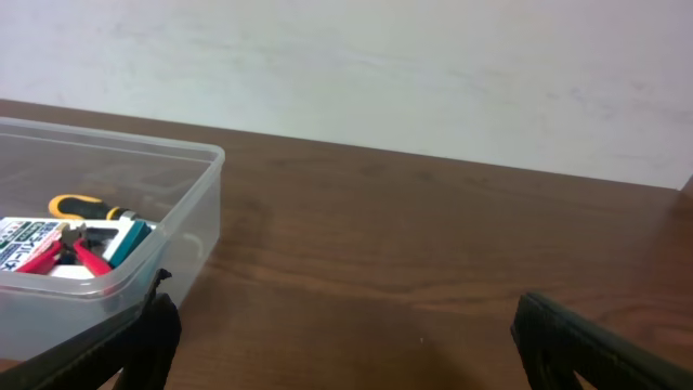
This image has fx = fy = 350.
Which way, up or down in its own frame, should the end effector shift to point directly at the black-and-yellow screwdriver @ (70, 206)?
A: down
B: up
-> A
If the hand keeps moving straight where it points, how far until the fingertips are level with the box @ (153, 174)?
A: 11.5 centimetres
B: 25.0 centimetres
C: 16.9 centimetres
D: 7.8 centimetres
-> B
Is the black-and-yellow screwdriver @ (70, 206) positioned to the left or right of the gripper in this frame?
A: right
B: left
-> B
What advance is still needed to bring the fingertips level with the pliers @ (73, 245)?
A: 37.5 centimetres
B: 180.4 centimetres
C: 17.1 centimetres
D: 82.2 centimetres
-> C
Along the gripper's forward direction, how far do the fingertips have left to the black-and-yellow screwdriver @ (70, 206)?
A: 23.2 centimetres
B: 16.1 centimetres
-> A
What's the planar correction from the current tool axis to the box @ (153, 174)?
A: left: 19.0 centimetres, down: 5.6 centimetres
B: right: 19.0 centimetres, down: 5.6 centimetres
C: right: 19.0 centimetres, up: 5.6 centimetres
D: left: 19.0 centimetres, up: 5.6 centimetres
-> A
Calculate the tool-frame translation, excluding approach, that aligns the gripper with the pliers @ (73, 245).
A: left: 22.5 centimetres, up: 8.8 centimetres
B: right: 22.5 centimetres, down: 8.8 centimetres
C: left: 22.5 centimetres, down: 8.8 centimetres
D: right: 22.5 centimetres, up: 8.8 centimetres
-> C
